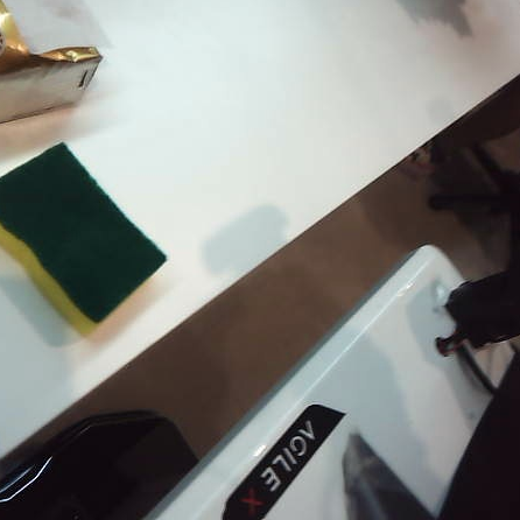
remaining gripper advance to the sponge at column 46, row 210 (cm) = 22.1
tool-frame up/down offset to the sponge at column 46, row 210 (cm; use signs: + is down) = 5.8
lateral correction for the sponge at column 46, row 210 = left
